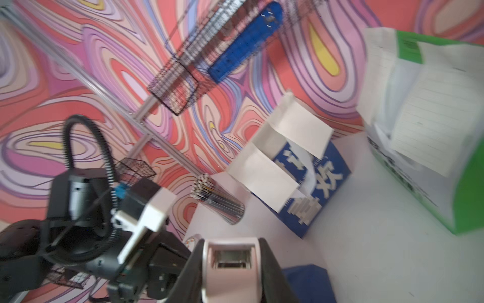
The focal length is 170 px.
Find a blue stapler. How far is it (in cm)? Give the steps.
Location: (246, 42)
Edge pixels: (238, 35), (255, 50)
Apparent size = √((255 − 238)² + (50 − 35)²) = 23 px
Real size ≈ 3.8 cm
Depth = focal length × real size ÷ apparent size = 170 × 3.8 ÷ 23 = 28.1 cm
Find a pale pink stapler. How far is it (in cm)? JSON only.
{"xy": [230, 273], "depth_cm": 8.1}
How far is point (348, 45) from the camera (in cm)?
38.8
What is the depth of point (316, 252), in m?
0.378
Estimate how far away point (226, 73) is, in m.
0.327
